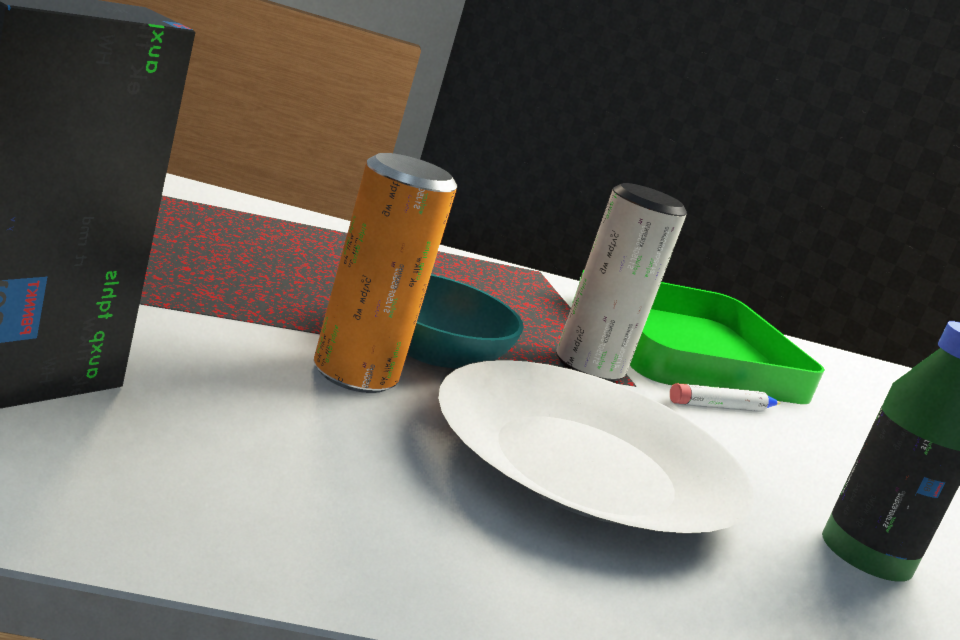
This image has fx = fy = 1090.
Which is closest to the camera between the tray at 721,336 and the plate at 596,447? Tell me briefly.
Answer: The closer one is the plate.
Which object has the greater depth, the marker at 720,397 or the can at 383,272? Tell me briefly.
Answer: That's the marker.
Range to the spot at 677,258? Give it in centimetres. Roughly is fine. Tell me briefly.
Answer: It's roughly 326 cm from the lens.
